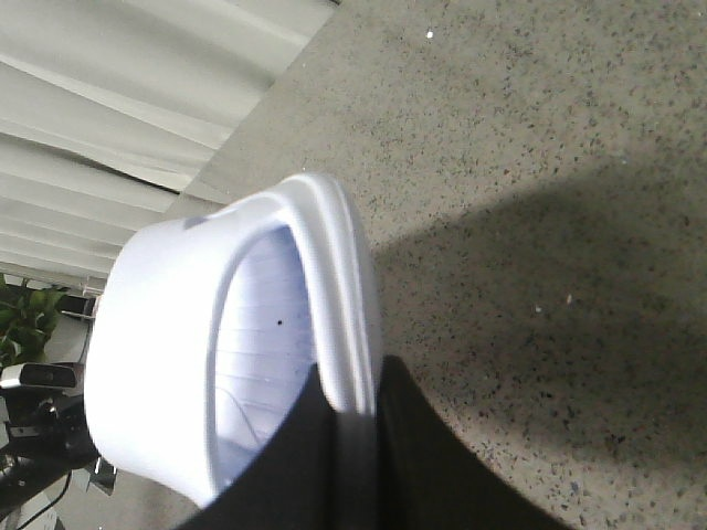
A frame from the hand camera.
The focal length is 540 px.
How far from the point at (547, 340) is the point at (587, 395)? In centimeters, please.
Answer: about 2.8 centimeters
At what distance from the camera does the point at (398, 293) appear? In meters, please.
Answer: about 0.324 meters
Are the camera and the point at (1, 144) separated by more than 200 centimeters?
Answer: no
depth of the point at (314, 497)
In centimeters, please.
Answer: about 6.8 centimeters
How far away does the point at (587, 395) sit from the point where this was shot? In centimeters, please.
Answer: about 20.3 centimeters
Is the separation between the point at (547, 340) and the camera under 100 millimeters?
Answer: no
